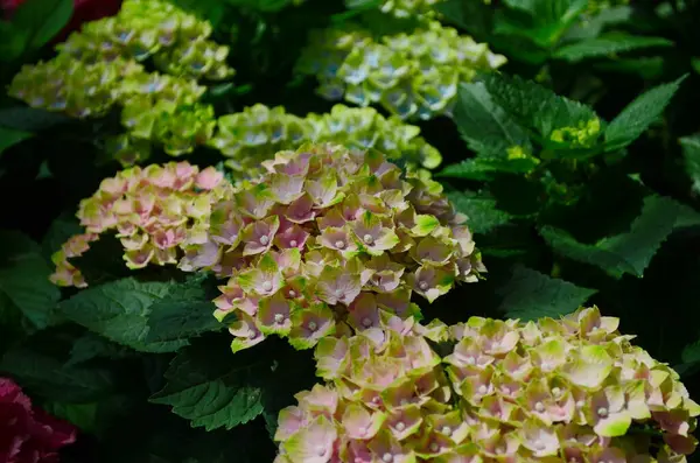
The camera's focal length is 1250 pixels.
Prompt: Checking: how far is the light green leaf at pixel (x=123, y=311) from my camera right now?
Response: The z-distance from the camera to the light green leaf at pixel (x=123, y=311) is 801 mm.

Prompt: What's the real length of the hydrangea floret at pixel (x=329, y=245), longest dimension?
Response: The longest visible dimension of the hydrangea floret at pixel (x=329, y=245) is 167 mm.

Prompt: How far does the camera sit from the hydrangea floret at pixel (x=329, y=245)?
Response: From the lens, the hydrangea floret at pixel (x=329, y=245) is about 708 mm away.

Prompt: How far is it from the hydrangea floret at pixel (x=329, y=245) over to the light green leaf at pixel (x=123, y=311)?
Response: Between the hydrangea floret at pixel (x=329, y=245) and the light green leaf at pixel (x=123, y=311), the distance is 169 mm.

